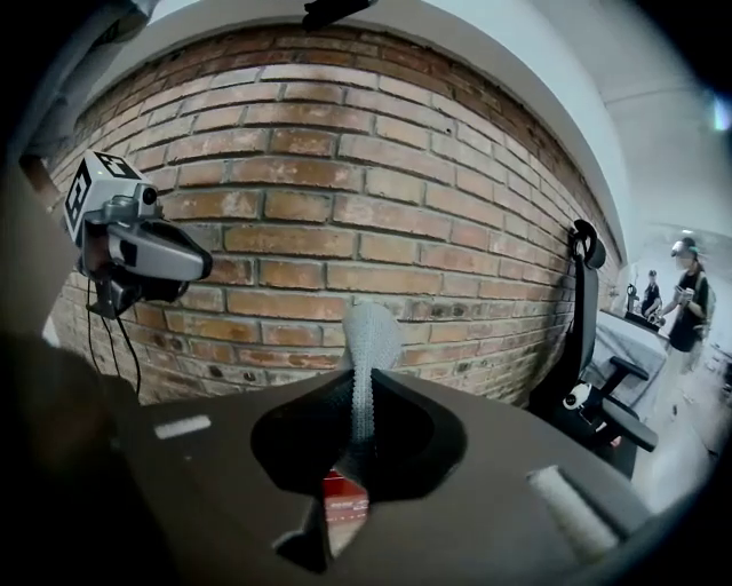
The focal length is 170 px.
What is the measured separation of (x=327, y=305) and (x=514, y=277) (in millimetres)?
509

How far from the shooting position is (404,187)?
296 mm

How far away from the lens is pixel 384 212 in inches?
11.83

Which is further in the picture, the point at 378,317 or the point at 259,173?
the point at 259,173

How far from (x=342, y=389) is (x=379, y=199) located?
30.3 cm

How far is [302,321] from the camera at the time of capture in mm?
318

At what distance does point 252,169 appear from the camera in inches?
9.29

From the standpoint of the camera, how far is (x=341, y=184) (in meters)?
0.275

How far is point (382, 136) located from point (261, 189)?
24.2 cm

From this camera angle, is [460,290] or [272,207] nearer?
[272,207]

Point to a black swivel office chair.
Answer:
[586, 310]

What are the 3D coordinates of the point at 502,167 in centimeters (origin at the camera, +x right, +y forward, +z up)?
(35.8, 32.7, 31.2)

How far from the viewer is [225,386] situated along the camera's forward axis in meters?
0.315

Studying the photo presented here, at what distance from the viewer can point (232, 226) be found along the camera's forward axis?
25.2cm

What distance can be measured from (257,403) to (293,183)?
1.028ft

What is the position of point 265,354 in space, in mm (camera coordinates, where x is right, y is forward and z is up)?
(-207, 317, -140)

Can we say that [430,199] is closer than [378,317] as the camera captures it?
No

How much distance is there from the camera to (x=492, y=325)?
0.427 metres
